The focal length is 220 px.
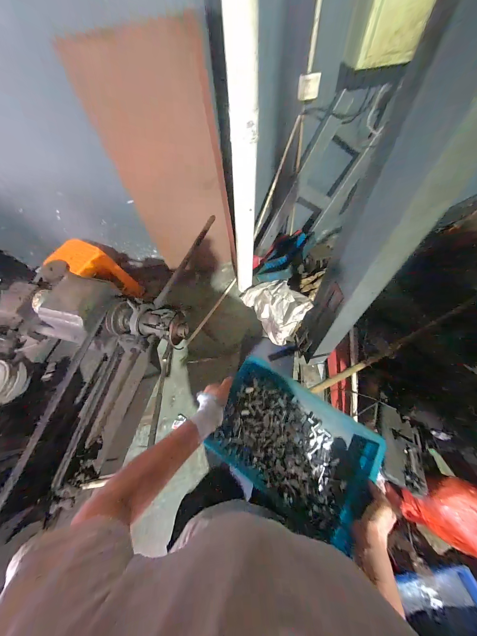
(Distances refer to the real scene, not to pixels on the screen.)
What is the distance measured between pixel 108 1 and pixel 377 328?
2176mm

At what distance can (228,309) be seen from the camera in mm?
1692

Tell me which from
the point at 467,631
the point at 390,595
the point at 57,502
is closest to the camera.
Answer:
the point at 390,595

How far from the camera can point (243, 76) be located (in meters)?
0.756

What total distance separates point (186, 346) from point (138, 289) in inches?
25.11

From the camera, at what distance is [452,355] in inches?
34.41

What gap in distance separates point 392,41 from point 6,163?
2051mm

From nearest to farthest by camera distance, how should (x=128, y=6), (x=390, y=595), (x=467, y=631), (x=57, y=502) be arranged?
(x=390, y=595) < (x=57, y=502) < (x=467, y=631) < (x=128, y=6)

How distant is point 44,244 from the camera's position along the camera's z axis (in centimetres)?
165.5

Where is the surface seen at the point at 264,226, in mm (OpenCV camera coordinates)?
(195, -688, 1633)

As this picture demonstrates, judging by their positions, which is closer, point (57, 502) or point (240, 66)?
point (57, 502)

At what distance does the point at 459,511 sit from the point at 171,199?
2344 mm

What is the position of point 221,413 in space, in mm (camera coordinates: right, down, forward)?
(-35, 193, 438)

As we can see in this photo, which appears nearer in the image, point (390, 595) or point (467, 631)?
point (390, 595)

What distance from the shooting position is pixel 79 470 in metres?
0.628

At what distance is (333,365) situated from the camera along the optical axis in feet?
4.581

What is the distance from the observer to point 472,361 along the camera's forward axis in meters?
0.796

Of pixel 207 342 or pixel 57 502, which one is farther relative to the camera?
pixel 207 342

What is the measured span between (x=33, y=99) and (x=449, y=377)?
2421 millimetres

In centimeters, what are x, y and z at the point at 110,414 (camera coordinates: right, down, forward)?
(-43.0, 32.4, 72.6)

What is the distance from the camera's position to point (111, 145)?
4.747 ft

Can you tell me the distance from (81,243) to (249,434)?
1480mm

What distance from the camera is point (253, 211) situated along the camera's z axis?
3.871ft
